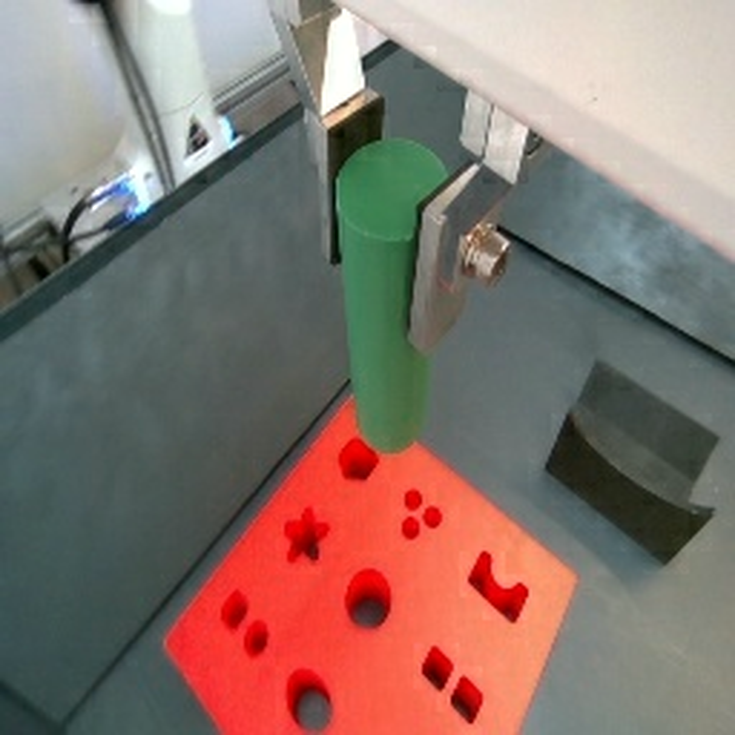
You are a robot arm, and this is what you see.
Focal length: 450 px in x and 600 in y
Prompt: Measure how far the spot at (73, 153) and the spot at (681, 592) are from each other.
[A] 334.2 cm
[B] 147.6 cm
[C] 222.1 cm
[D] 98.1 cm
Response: [D] 98.1 cm

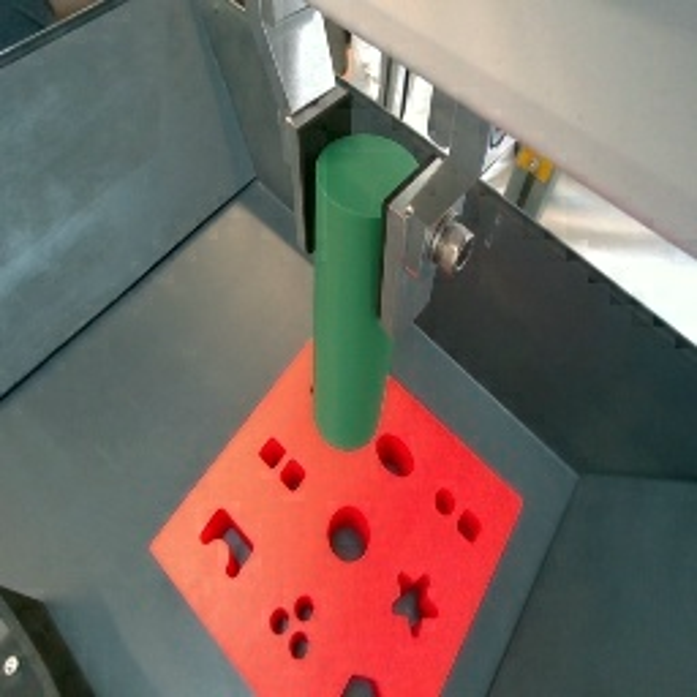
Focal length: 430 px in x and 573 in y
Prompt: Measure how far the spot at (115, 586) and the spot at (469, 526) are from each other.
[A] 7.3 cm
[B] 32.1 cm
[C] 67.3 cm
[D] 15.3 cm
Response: [B] 32.1 cm

